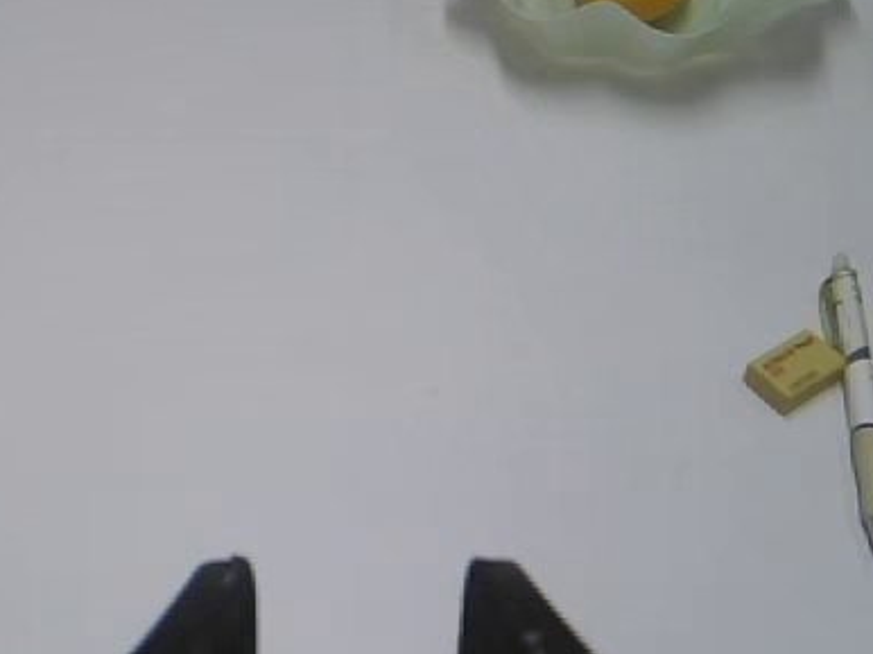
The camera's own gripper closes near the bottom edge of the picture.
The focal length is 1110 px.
left or right from the jaws to the eraser: right
remaining end effector advance to the eraser: 29.4cm
